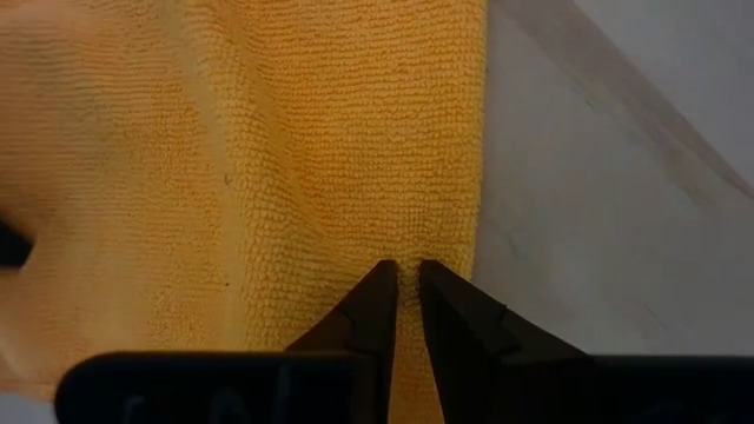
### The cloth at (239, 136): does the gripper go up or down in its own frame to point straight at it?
Up.

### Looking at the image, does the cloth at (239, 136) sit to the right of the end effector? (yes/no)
No.

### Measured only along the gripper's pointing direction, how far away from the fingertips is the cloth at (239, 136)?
10 millimetres.

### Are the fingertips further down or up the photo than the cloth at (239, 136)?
Down.

